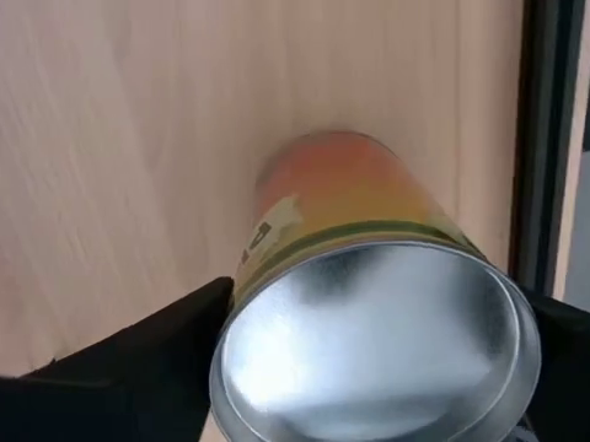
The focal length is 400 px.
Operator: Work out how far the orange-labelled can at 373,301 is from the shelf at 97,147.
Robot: 0.150 m.
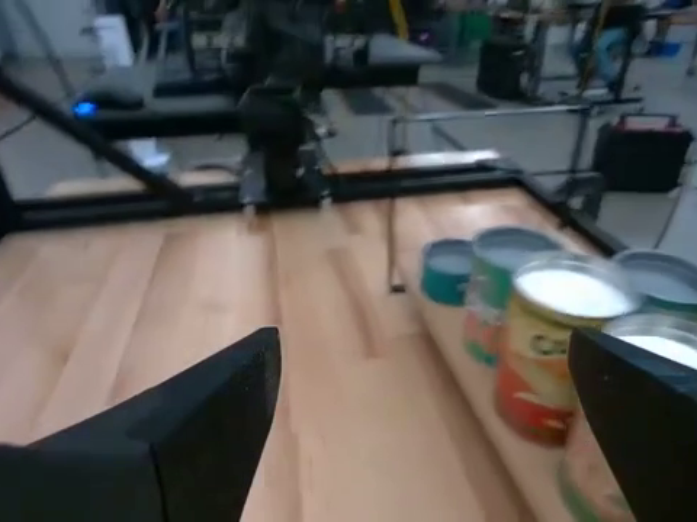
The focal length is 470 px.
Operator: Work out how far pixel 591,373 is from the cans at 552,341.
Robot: 0.161 m.
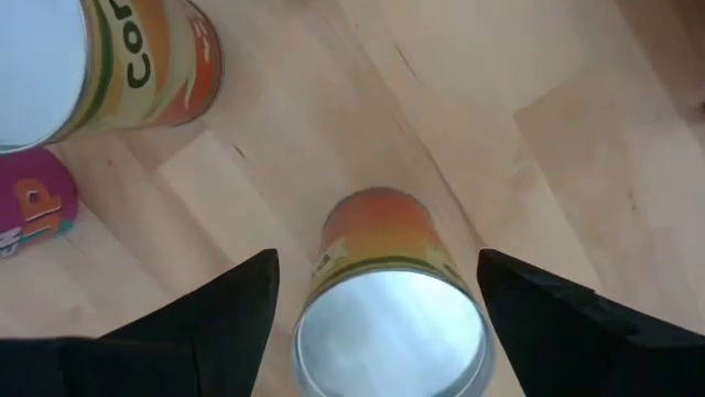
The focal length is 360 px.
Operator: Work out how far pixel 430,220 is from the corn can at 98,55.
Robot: 0.160 m.
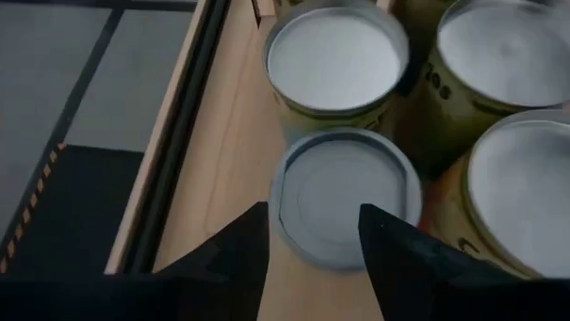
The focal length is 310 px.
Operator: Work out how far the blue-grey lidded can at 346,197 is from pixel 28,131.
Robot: 1.638 m.
